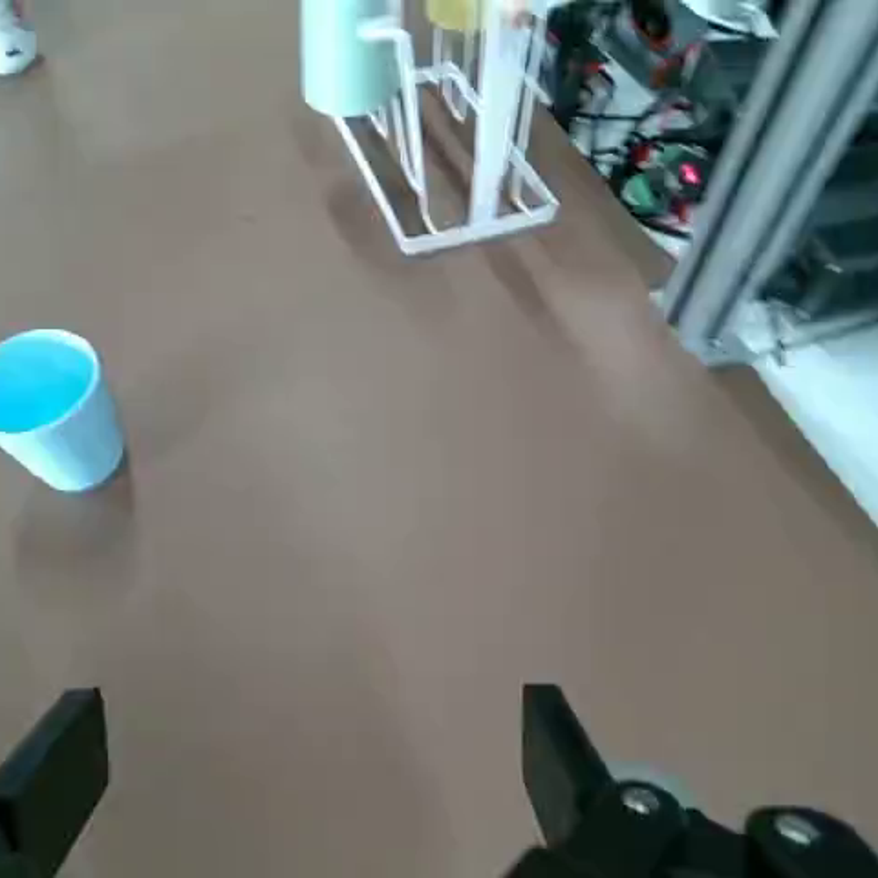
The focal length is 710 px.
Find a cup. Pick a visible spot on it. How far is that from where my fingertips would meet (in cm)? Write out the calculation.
Where the fingertips would meet: pixel (320, 690), depth: about 15.6 cm
Cup: pixel (37, 397), depth: about 44.7 cm
Ahead = object depth - fingertip depth = 44.7 - 15.6 = 29.1 cm
Right of the fingertips: about -19.5 cm
Down from the fingertips: about -8.3 cm
Total distance = sqrt(ahead^2 + right^2 + down^2) = sqrt(29.1^2 + (-19.5)^2 + (-8.3)^2) = 36.0 cm
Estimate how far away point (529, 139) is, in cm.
64.2
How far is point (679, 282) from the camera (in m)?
0.50
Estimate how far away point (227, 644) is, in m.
0.40
